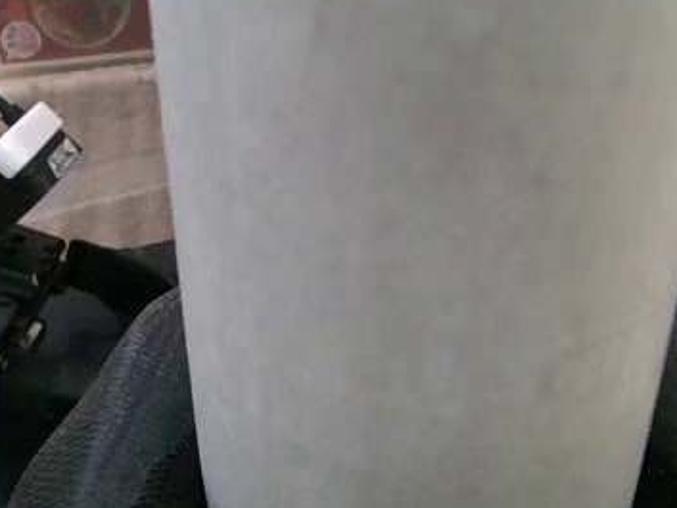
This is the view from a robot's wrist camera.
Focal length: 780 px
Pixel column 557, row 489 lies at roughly 0.06 m from the camera.
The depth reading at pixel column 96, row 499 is 0.06 m.
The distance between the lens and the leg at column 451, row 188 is 0.05 m.
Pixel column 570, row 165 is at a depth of 0.05 m.
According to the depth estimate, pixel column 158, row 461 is 0.06 m from the camera.
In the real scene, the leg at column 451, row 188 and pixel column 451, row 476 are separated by 0.02 m, point to point.
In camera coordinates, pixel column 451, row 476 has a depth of 0.05 m.
